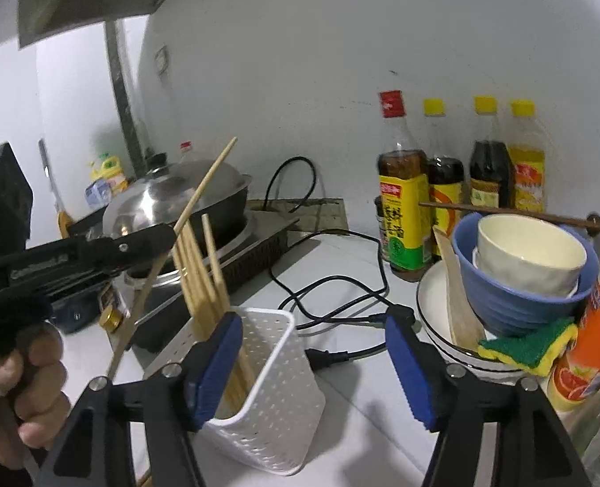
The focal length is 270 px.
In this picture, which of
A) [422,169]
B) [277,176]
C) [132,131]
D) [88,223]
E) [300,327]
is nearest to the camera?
[422,169]

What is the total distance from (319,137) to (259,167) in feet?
0.666

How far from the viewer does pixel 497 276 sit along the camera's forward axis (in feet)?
0.589

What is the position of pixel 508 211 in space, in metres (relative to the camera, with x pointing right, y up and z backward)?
(0.238, 0.037, -0.242)

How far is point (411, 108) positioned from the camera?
36.7 centimetres

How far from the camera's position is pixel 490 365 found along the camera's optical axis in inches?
6.58

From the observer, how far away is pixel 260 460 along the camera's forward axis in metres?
0.156

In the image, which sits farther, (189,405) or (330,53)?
(330,53)

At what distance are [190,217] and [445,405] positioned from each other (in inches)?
14.29

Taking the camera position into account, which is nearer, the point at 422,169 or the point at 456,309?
the point at 456,309

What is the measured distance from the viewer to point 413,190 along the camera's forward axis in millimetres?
308

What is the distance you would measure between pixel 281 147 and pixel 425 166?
35.9cm

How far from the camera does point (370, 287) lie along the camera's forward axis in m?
0.390

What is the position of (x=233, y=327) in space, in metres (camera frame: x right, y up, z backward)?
(-0.028, -0.036, -0.110)

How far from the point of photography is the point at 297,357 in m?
0.187

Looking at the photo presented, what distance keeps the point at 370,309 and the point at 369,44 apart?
41.6cm

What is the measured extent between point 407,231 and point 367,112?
0.747 feet

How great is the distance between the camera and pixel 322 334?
32.9cm

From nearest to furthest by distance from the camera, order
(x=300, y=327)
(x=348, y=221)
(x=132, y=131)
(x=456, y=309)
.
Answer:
(x=456, y=309) → (x=300, y=327) → (x=348, y=221) → (x=132, y=131)

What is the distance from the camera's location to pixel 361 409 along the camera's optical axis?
0.219 metres

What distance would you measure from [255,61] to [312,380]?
0.608m

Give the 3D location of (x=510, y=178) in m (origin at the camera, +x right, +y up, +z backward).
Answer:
(0.267, 0.084, -0.263)

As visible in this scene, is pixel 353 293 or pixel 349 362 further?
pixel 353 293
